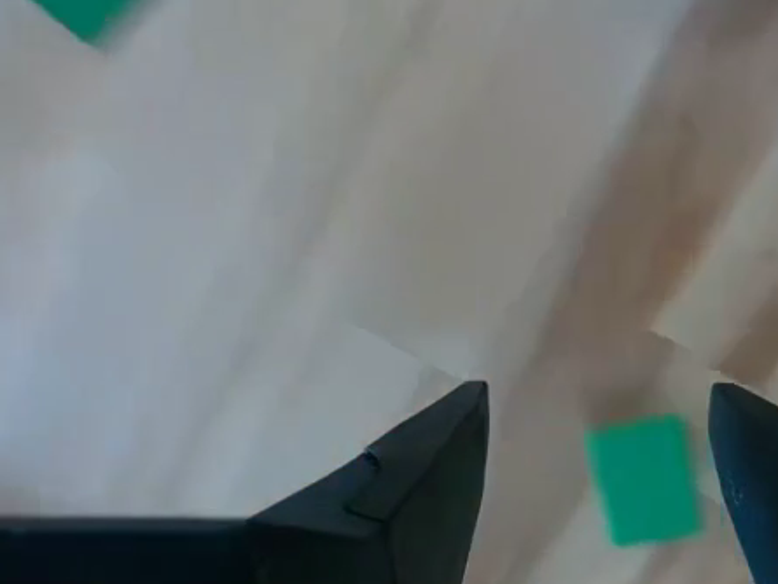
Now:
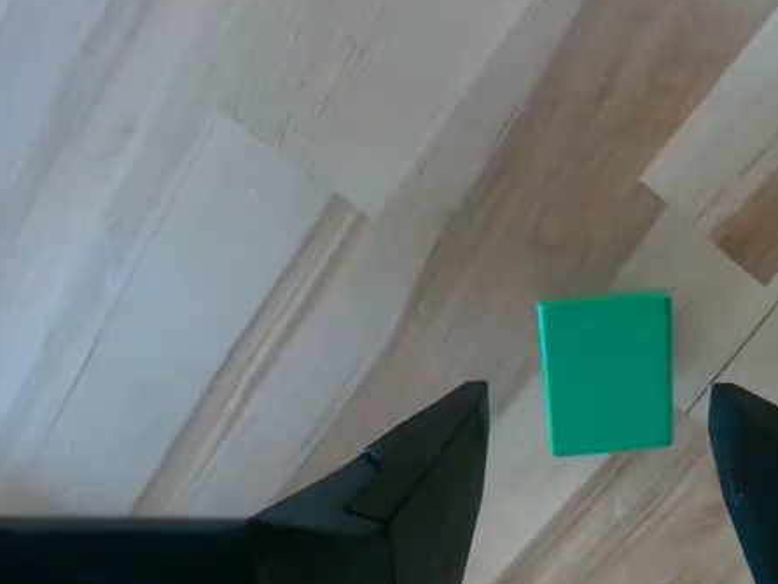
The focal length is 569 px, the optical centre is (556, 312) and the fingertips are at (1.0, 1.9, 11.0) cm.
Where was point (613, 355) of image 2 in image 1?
[646, 466]
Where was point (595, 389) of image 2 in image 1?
[638, 493]
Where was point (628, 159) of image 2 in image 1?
[640, 316]
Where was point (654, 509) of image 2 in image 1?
out of view
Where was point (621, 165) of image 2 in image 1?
[635, 320]
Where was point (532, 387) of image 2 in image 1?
[590, 497]
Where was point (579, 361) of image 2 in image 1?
[623, 473]
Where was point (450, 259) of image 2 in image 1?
[519, 404]
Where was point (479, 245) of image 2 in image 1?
[540, 391]
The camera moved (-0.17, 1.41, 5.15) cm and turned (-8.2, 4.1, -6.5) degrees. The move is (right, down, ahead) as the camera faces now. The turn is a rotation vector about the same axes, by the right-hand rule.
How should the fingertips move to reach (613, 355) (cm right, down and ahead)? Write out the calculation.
Same point in image 1: (646, 466)
Lens distortion: small
With the camera's turn undone = (646, 466) rotated by (8.2, -4.1, 6.5) degrees = (590, 387)
Parallax in y = 387 - 355 = 32 px
Pixels from centre = 387 - 312 = 75 px
Depth = (focal length · move down - pixels from centre · move ahead) / parallax = (569 · 1.41 - 75 · 5.15) / 32 = (802.29 - 386.25) / 32 = 416.04 / 32 = 13.0 cm
Right of the camera = (x - centre x) · depth / focal length = (613 - 556) · 13.0 / 569 = 1.3 cm
Down from the camera = (y - centre y) · depth / focal length = (355 - 312) · 13.0 / 569 = 1.0 cm
Offset = (right, down, depth) - fingertips = (1.3, 1.0, 13.0) - (1.0, 1.9, 11.0) = (0.3, -0.9, 2.0) cm
Between the fingers? no
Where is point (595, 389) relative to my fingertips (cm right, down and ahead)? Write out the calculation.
Same point in image 1: (638, 493)
Lens distortion: small
With the camera's turn undone = (638, 493) rotated by (8.2, -4.1, 6.5) degrees = (579, 411)
Parallax in y = 411 - 389 = 22 px
Pixels from centre = 411 - 312 = 99 px
Depth = (focal length · move down - pixels from centre · move ahead) / parallax = (569 · 1.41 - 99 · 5.15) / 22 = (802.29 - 509.85) / 22 = 292.44 / 22 = 13.3 cm
Right of the camera = (x - centre x) · depth / focal length = (595 - 556) · 13.3 / 569 = 0.9 cm
Down from the camera = (y - centre y) · depth / focal length = (389 - 312) · 13.3 / 569 = 1.8 cm
Offset = (right, down, depth) - fingertips = (0.9, 1.8, 13.3) - (1.0, 1.9, 11.0) = (-0.1, -0.1, 2.3) cm
Between the fingers? no
